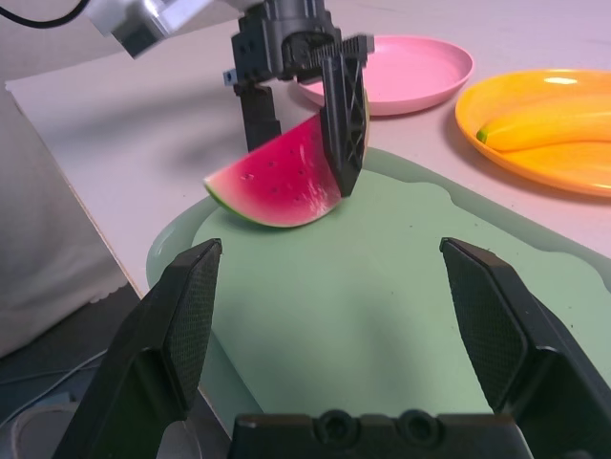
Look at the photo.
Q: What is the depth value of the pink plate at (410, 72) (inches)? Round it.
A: 17
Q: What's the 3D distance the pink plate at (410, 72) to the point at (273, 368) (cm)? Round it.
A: 38
